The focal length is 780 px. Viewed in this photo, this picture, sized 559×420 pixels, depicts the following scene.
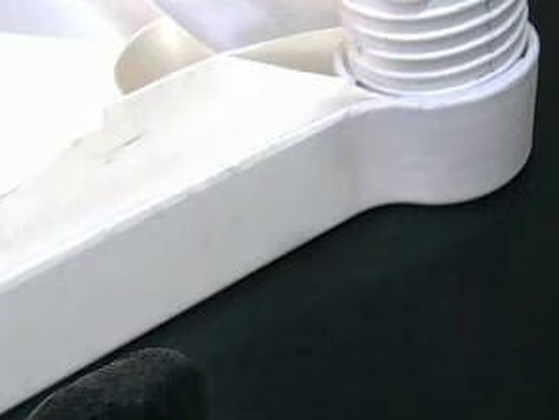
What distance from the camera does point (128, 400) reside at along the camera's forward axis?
82mm

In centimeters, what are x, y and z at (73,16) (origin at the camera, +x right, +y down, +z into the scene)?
(-7.7, -7.2, 31.5)

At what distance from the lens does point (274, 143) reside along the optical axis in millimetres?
193

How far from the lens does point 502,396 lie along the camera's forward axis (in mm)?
166

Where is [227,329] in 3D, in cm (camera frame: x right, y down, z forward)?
(-1.3, 3.0, 19.6)

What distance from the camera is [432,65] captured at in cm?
18.7

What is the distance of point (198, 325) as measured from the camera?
0.653 ft

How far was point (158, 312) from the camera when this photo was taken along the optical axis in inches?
7.73

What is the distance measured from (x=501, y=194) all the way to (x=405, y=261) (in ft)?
0.115

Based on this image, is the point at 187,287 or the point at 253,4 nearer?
the point at 187,287

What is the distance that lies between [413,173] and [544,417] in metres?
0.074

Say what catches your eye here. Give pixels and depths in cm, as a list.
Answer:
- threaded socket (434, 40): 18.3 cm

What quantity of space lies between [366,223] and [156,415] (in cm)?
13.6

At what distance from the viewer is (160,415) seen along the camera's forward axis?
0.276 ft

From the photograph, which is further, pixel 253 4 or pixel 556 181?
pixel 253 4

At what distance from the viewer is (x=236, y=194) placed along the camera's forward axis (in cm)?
19.2

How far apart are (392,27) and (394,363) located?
79 millimetres
